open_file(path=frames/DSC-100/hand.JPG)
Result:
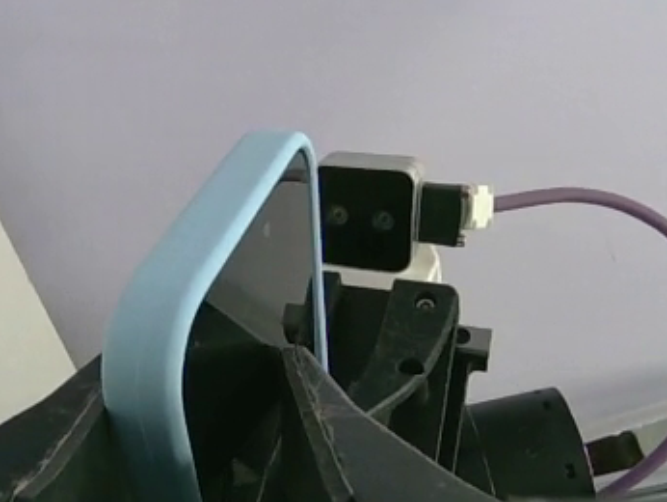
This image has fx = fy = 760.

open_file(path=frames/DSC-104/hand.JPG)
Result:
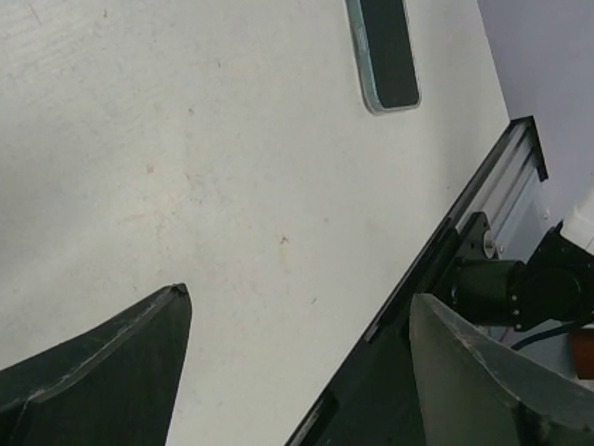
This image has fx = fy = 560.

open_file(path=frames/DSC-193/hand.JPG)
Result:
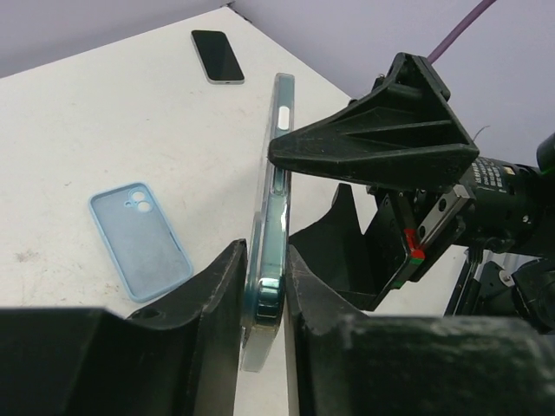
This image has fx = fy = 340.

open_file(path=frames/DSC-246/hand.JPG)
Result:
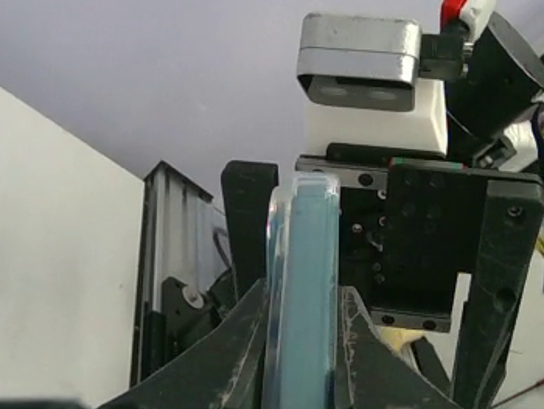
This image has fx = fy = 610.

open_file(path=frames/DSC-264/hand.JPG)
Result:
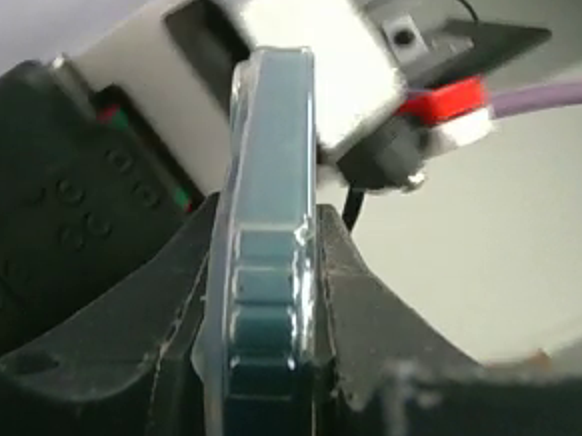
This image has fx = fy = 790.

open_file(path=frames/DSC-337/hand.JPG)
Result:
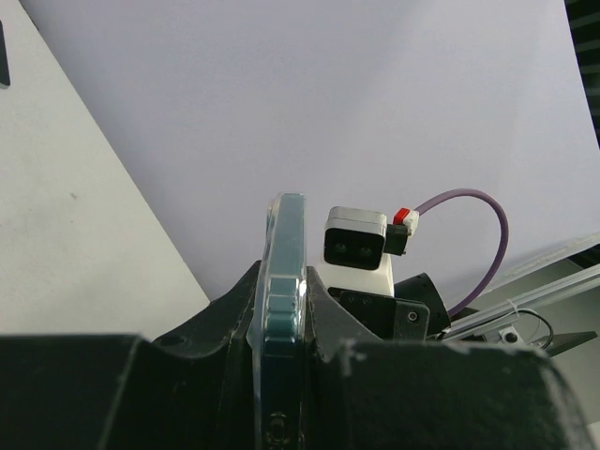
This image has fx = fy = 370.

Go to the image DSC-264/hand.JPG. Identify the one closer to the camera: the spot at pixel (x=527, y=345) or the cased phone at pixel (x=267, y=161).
It looks like the cased phone at pixel (x=267, y=161) is nearer.
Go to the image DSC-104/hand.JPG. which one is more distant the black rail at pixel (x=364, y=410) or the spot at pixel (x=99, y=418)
Farther: the black rail at pixel (x=364, y=410)
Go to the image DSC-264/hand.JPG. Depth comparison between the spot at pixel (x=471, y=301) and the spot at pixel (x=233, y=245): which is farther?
The spot at pixel (x=471, y=301) sits farther back.
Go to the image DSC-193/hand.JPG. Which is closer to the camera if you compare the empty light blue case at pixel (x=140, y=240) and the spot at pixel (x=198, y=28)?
The empty light blue case at pixel (x=140, y=240) is closer to the camera.
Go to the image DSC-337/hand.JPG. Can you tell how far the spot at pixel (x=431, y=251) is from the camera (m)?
Its depth is about 0.88m.
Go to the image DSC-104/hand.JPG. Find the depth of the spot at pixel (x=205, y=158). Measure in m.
Looks like 0.32m.
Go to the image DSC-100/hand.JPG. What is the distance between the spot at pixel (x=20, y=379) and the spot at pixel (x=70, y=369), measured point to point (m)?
I get 0.10m.
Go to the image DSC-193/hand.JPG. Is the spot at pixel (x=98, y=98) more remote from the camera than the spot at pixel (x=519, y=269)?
yes
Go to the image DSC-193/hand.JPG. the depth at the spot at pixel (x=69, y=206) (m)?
Maybe 0.41m.
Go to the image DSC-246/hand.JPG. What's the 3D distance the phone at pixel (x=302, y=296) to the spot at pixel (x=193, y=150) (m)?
My estimate is 0.76m.
